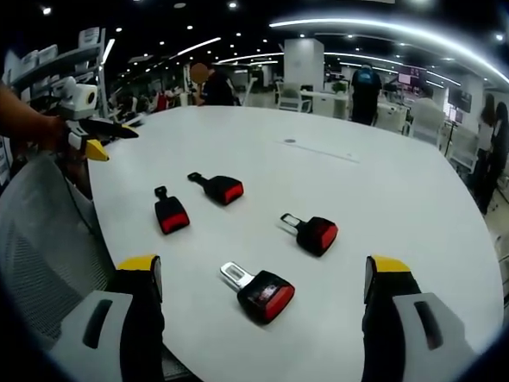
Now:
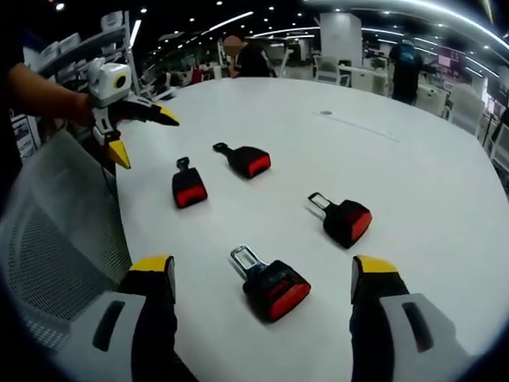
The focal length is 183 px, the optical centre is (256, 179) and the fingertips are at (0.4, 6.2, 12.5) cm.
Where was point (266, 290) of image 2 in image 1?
[258, 295]
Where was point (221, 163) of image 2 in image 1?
[197, 192]
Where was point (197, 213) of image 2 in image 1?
[181, 238]
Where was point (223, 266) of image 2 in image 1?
[214, 282]
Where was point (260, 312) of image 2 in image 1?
[255, 316]
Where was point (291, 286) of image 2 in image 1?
[279, 290]
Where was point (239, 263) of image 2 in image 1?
[229, 277]
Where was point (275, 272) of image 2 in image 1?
[263, 280]
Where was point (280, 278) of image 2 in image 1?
[269, 284]
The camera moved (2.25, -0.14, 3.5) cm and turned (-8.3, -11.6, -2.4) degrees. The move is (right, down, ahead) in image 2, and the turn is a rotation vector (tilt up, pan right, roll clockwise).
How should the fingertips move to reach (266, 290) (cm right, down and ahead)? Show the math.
In image 1: (258, 295)
Lens distortion: too large to triangulate
Estimated depth ≈ 13.9 cm
Right of the camera ≈ 0.9 cm
Down from the camera ≈ 9.8 cm
From the fingertips = (right, down, depth) − fingertips = (0.9, 9.8, 13.9) − (0.4, 6.2, 12.5) = (0.5, 3.6, 1.4) cm
Would the fingertips close on that exact spot? no
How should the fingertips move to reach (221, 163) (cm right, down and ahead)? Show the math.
In image 1: (197, 192)
Lens distortion: too large to triangulate
Estimated depth ≈ 36.1 cm
Right of the camera ≈ -7.1 cm
Down from the camera ≈ -3.2 cm
From the fingertips = (right, down, depth) − fingertips = (-7.1, -3.2, 36.1) − (0.4, 6.2, 12.5) = (-7.5, -9.4, 23.6) cm
Would the fingertips close on that exact spot? no
